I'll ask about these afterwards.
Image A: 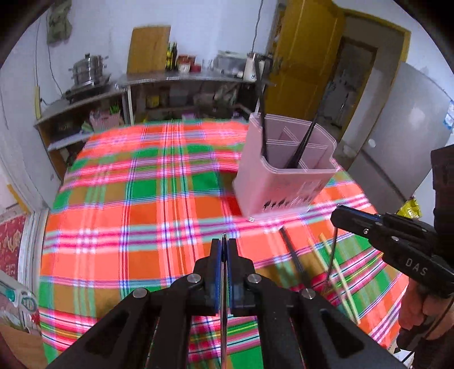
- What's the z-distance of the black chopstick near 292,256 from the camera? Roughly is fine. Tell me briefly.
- The depth is 0.25 meters.
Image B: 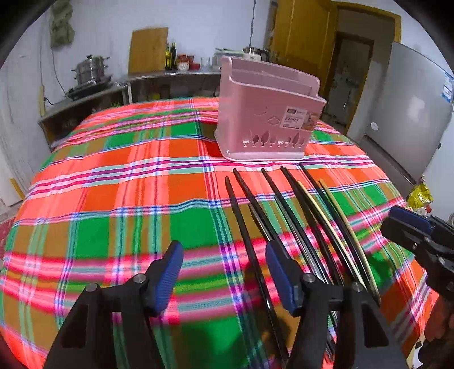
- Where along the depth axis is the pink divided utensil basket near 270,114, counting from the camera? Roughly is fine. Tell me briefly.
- Looks like 0.20 meters.
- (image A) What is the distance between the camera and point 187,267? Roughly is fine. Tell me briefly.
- Close to 0.22 meters.
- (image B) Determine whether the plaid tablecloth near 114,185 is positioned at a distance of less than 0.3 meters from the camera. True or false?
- true
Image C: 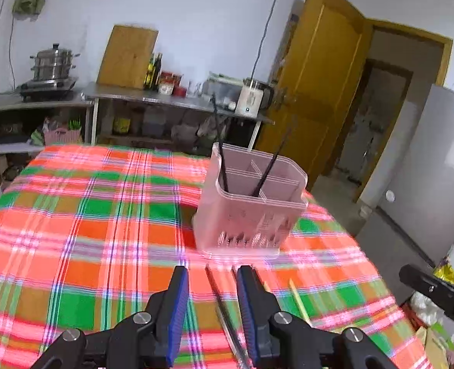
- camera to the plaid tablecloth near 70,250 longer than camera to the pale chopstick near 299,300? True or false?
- false
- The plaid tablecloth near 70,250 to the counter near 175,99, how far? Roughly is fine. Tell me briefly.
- Approximately 1.26 meters.
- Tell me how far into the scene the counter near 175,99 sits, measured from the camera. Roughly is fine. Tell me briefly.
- It's roughly 1.36 meters from the lens.
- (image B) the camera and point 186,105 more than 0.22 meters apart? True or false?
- true
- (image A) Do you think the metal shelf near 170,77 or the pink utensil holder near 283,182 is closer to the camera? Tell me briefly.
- It's the pink utensil holder.
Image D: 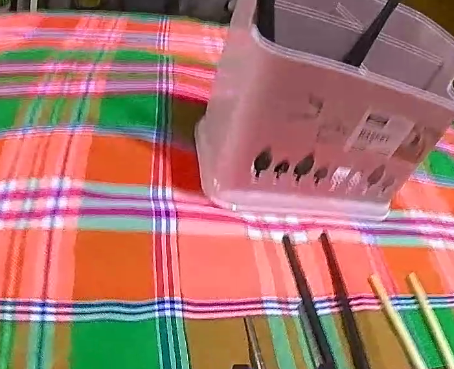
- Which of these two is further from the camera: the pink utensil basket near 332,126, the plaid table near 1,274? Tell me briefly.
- Farther: the pink utensil basket
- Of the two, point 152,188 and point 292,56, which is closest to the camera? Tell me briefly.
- Should be point 292,56.
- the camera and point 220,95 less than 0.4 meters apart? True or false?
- true
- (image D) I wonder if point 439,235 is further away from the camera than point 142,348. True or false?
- true
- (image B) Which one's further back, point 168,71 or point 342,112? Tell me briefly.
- Point 342,112 sits farther back.
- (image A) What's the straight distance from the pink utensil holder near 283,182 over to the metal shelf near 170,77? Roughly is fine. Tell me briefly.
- 1.13 meters or so.
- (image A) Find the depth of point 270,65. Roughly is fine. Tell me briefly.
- Looks like 1.06 meters.
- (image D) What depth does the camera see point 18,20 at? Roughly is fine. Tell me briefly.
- It's about 0.45 meters away.
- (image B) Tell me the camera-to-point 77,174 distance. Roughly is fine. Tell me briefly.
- That's 0.19 meters.
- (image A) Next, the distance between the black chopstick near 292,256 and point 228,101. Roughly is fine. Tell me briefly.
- roughly 1.62 meters
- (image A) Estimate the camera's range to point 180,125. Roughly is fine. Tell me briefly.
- I'd say 0.48 meters.
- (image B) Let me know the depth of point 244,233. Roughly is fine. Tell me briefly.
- I'd say 0.16 meters.
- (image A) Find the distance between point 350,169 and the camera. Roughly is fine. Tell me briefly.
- 1.03 meters, roughly.
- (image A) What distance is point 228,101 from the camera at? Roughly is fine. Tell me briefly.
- 1.51 meters from the camera.
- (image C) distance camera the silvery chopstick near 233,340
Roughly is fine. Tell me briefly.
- Estimated at 0.23 meters.
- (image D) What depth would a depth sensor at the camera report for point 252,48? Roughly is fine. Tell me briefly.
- It's roughly 0.20 meters from the lens.
